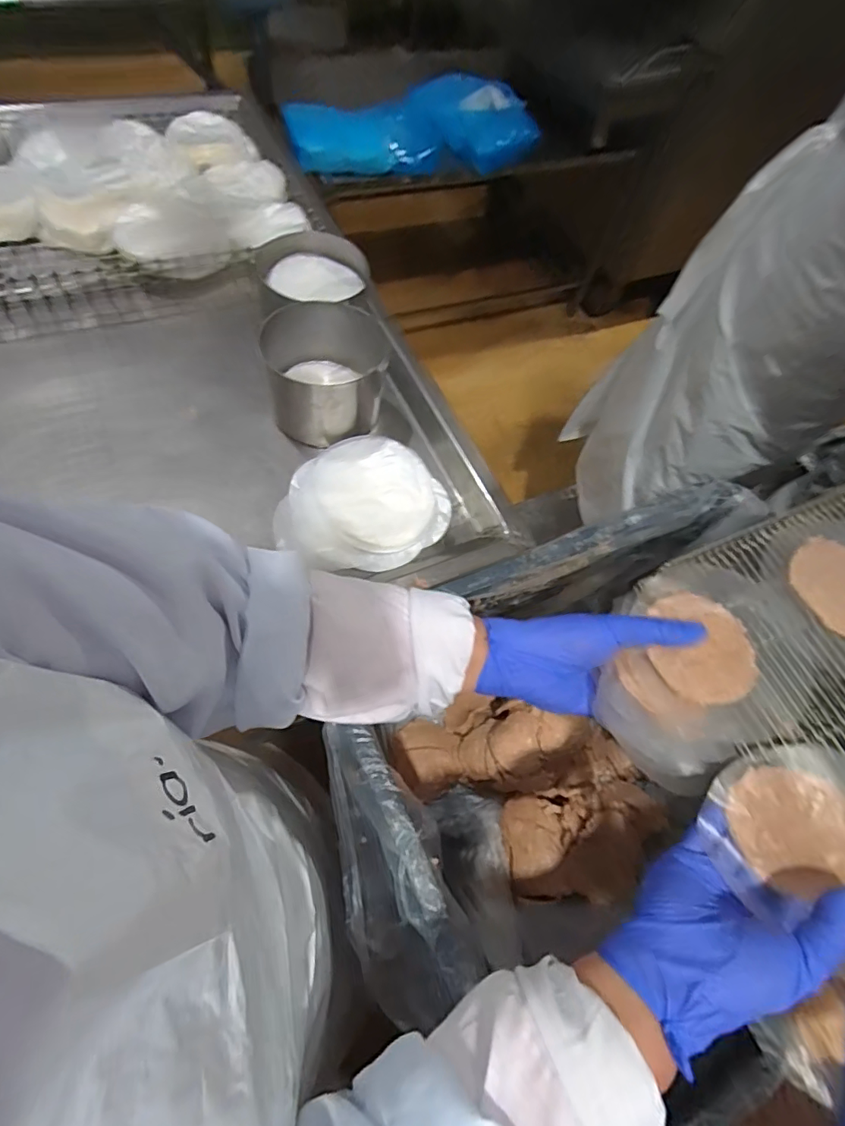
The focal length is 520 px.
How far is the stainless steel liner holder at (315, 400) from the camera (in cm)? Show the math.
Edges: (325, 303), (325, 448)
True size ≈ 18.3 cm
Size in pixels = 448 − 303 = 145 px
Distance from the camera = focal length × true size ÷ size in pixels = 520 × 18.3 ÷ 145 = 65.6 cm
